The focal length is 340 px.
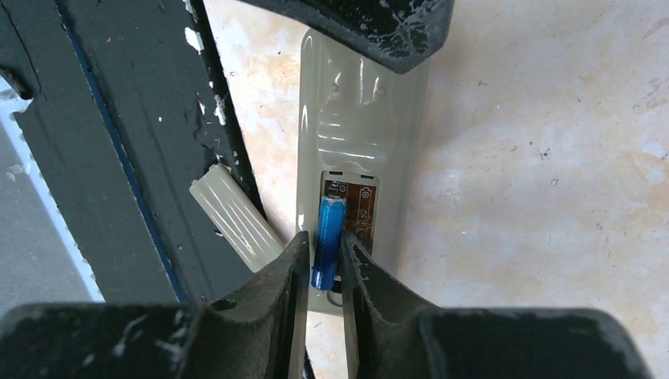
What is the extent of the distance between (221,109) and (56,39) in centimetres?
8.3

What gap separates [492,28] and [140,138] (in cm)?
16.8

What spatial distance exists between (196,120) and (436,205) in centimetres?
12.1

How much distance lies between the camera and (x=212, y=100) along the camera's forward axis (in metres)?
0.158

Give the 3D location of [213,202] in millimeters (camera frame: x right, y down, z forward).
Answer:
(-61, 5, 172)

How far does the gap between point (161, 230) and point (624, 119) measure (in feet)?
0.729

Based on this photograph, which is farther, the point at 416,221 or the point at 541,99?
the point at 416,221

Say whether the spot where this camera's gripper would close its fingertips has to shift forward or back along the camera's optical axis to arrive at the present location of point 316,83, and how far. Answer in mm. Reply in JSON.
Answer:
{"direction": "back", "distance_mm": 20}

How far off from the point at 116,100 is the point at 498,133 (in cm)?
17.9

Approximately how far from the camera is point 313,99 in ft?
0.431

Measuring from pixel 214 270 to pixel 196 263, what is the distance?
11mm

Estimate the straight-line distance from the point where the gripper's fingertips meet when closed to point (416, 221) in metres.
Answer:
0.045

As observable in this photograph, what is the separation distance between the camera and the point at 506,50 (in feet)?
0.426

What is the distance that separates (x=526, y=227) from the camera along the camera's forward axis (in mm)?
152

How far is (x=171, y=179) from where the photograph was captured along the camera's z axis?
0.579 feet

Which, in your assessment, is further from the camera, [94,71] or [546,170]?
[94,71]

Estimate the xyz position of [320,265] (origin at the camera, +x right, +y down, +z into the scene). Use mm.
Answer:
(-6, 31, 142)

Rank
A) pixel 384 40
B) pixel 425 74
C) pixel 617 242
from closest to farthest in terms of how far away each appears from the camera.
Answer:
pixel 384 40 < pixel 425 74 < pixel 617 242

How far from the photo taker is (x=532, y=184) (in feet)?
0.476

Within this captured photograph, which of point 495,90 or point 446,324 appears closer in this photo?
point 446,324

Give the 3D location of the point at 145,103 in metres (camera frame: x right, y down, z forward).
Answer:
(-0.092, -0.043, 0.164)

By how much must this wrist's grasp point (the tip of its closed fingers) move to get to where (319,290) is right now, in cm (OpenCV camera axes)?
(-0.3, 2.3, 0.1)

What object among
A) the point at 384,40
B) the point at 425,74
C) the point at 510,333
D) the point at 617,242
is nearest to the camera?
the point at 510,333

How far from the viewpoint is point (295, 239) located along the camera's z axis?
13.0cm

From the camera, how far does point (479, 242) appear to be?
0.159m

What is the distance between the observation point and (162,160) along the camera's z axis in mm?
174

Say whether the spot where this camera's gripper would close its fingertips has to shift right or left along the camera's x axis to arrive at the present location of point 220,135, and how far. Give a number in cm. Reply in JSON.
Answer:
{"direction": "left", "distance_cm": 5.1}
